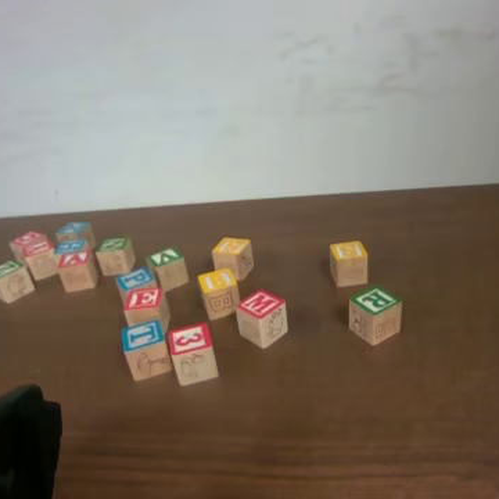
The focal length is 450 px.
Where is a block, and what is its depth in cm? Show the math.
Position in the image: (194, 361)
Edges: (187, 328), (198, 381)
Span in the image = √((198 - 187)² + (381 - 328)²) = 54 px
Physical span ≈ 4.0 cm
Depth = focal length × physical span / span in the image = 450 × 4.0 / 54 = 33.3 cm
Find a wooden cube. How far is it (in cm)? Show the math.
Position in the image: (376, 307)
Edges: (372, 344), (377, 287)
Span in the image = √((377 - 372)² + (344 - 287)²) = 57 px
Physical span ≈ 4.5 cm
Depth = focal length × physical span / span in the image = 450 × 4.5 / 57 = 35.5 cm
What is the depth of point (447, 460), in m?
0.26
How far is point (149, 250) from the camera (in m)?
0.53
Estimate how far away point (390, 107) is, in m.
0.56
